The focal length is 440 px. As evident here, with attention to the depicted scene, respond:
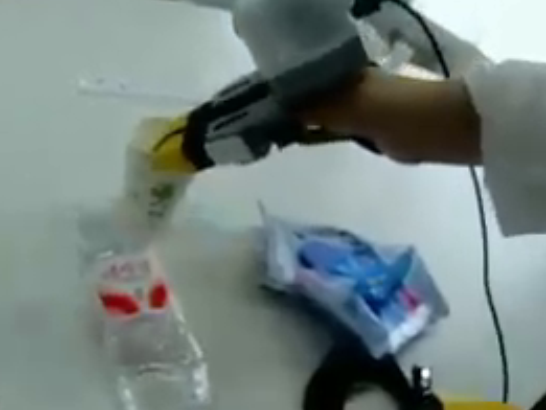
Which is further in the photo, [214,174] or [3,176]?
[214,174]

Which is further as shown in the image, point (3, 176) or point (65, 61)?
point (65, 61)

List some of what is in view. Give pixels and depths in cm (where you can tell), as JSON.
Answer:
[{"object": "clear plastic bottle", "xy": [149, 327]}, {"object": "pale yellow cup", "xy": [151, 176], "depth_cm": 35.6}]

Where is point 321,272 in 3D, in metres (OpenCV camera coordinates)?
(0.041, 0.056, 0.369)

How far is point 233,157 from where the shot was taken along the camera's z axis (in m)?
0.295

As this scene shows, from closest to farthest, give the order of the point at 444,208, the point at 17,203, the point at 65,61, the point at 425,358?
the point at 17,203 < the point at 425,358 < the point at 65,61 < the point at 444,208

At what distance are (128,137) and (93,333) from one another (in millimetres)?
272

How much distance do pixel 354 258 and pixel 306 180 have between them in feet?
0.488

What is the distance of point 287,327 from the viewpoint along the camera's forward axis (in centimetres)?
36.5

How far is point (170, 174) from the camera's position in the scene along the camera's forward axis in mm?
356

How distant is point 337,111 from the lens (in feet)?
0.885

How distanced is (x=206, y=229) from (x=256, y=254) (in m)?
0.054

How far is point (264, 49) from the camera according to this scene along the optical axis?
24.9 centimetres

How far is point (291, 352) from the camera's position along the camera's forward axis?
345 mm

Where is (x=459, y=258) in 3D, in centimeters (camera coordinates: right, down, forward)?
(26.7, 7.3, 59.0)

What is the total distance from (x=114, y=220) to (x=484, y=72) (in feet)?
1.042

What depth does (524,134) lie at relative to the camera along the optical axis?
0.723ft

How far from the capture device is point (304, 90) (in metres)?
0.264
